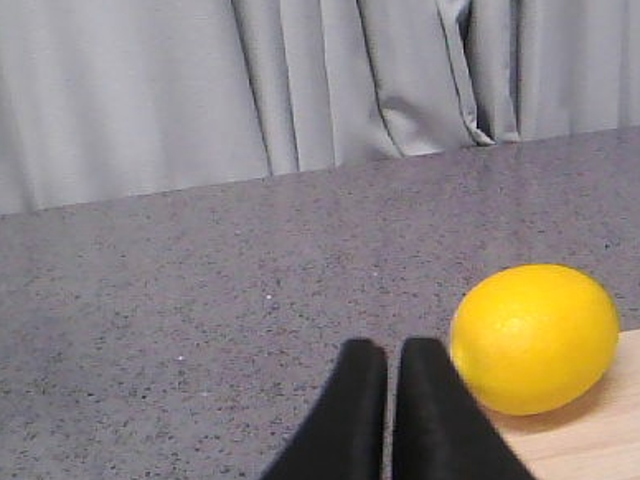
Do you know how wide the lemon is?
approximately 76 mm

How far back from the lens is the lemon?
approximately 356 mm

